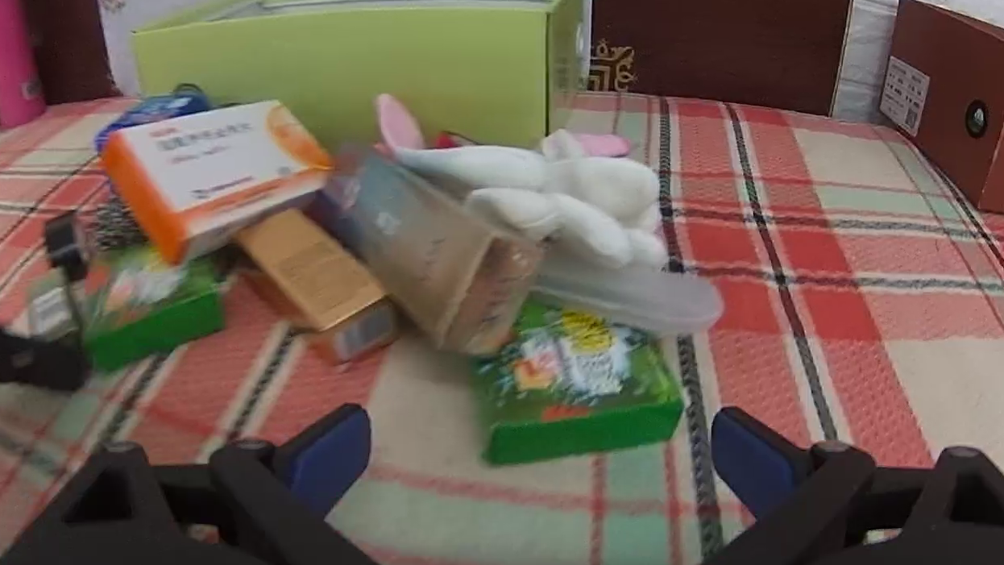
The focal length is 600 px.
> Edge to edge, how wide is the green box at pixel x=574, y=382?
approximately 0.061m
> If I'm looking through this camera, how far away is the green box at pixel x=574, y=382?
approximately 0.184m
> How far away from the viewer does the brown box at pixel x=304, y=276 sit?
approximately 0.214m
